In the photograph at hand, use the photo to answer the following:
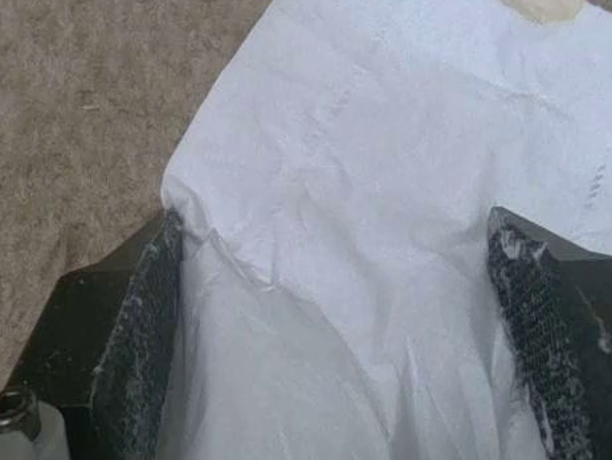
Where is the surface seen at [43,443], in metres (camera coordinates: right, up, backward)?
(-0.033, -0.020, -0.079)

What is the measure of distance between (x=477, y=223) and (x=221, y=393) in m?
0.06

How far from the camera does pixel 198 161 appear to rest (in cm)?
14.1

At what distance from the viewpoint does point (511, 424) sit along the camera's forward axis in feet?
0.41

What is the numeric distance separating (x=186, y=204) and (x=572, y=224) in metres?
0.08

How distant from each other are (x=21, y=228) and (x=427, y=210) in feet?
0.31

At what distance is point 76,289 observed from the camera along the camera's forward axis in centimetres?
10.2

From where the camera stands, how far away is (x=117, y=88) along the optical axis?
0.533 ft

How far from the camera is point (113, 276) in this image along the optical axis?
106 mm

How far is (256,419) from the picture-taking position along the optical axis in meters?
0.12

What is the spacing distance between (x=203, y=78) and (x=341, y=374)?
72 mm

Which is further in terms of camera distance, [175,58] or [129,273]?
[175,58]

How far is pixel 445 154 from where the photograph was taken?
0.14 m

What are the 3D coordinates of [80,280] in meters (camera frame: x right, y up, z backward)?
(-0.037, -0.006, -0.104)

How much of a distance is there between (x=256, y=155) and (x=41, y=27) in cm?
6.9

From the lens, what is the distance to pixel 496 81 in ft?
0.47

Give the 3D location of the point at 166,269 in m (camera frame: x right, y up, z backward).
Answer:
(-0.027, -0.006, -0.122)

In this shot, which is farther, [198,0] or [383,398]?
[198,0]

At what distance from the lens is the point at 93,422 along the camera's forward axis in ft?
0.28

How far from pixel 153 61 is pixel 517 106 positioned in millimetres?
89
